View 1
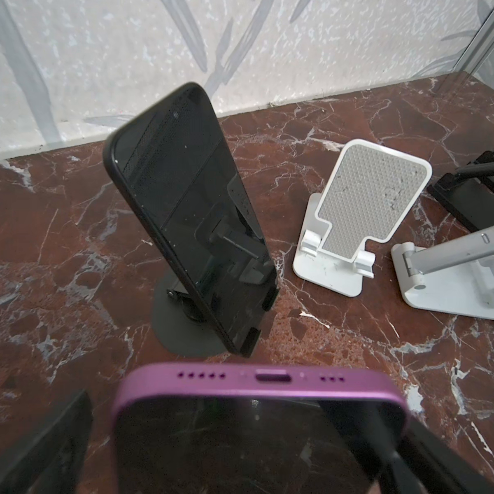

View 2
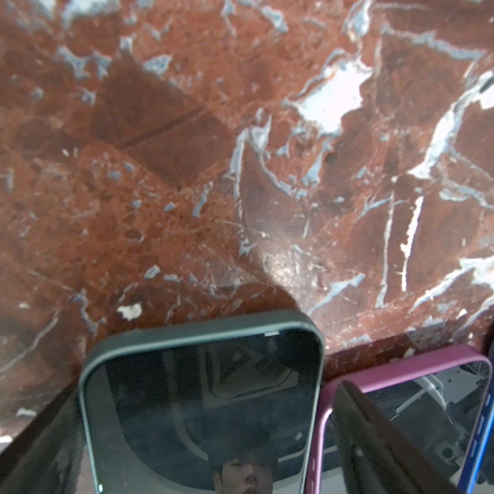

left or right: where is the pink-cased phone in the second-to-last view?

left

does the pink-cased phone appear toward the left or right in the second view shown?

right

